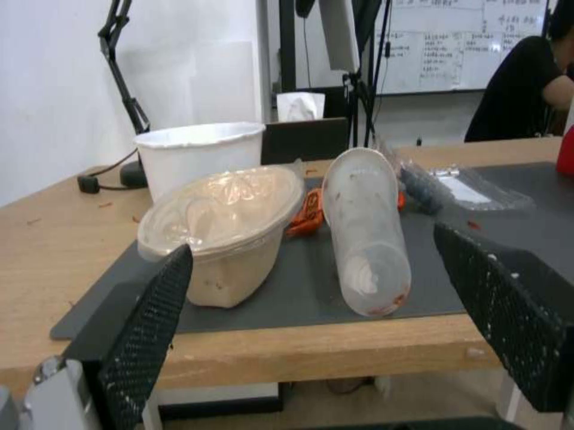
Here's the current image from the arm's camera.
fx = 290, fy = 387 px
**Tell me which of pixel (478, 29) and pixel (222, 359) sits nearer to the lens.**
Pixel (222, 359)

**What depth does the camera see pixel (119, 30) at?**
Roughly 63.3 cm

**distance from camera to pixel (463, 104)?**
Roughly 272.2 cm

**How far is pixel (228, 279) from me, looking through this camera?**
Roughly 23.8 cm

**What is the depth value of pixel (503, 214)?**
Roughly 40.1 cm

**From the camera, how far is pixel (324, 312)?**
Roughly 25.1 cm

